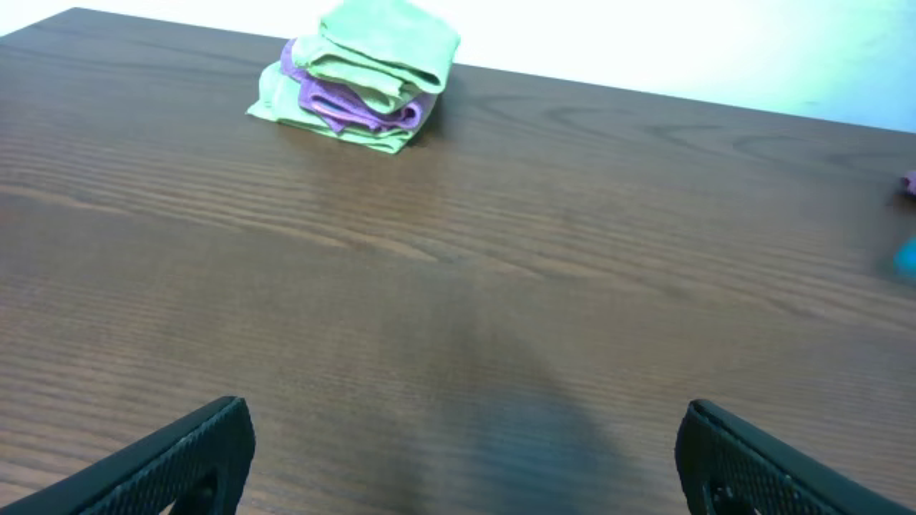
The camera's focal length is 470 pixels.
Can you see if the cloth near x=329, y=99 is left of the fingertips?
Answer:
yes
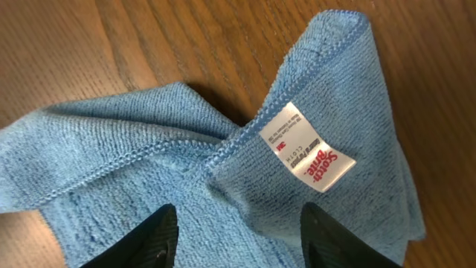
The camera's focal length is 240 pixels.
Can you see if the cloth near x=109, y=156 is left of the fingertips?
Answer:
yes
